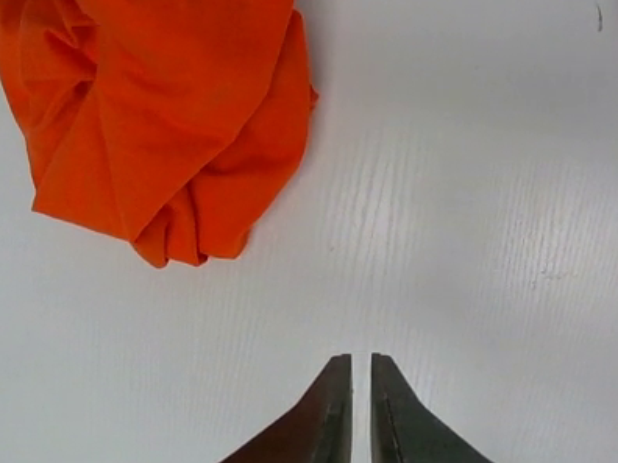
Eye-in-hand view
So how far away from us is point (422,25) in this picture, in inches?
Approx. 14.2 inches
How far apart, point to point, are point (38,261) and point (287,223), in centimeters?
Approx. 17.8 centimeters
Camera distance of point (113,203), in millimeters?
Approx. 367 millimeters
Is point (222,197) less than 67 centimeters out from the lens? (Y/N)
Y
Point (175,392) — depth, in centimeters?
Approx. 41.7 centimeters
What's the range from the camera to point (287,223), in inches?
Approx. 15.3 inches
